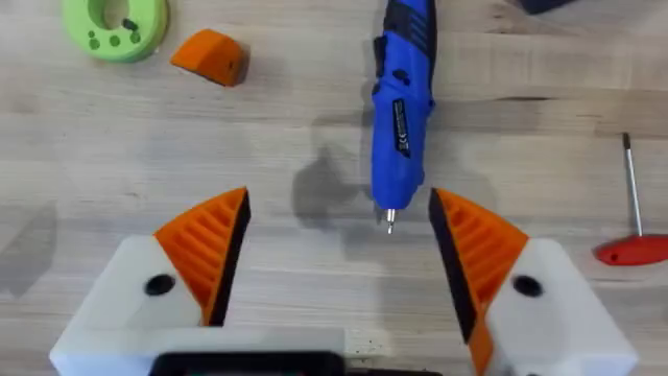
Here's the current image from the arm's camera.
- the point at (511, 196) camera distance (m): 0.371
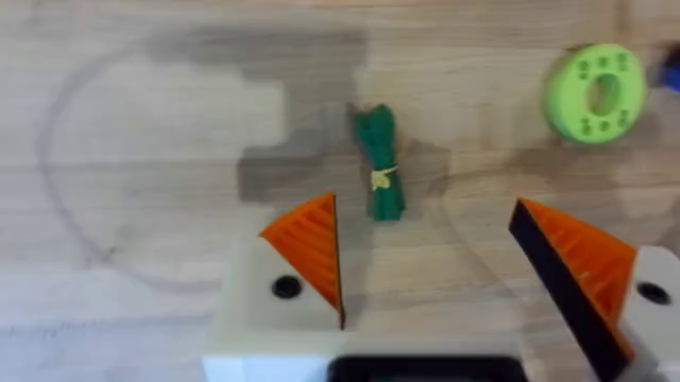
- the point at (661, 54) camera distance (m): 0.379
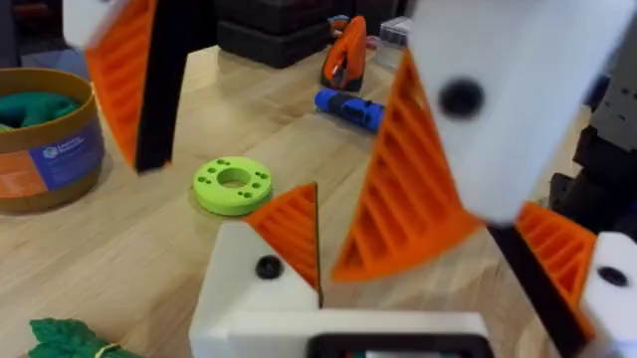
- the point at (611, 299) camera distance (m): 0.128
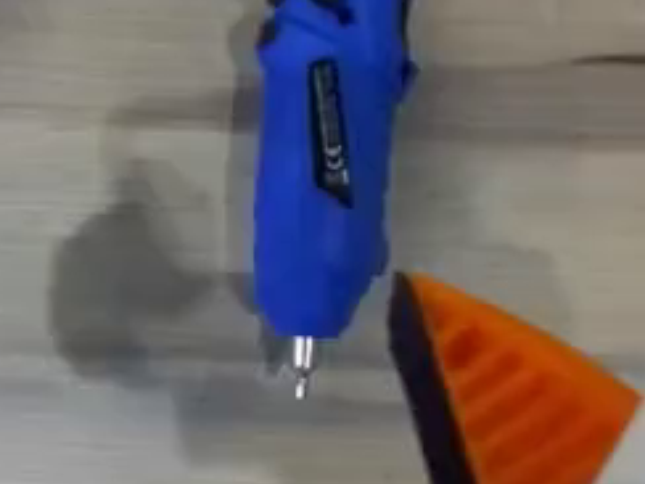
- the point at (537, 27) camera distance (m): 0.380
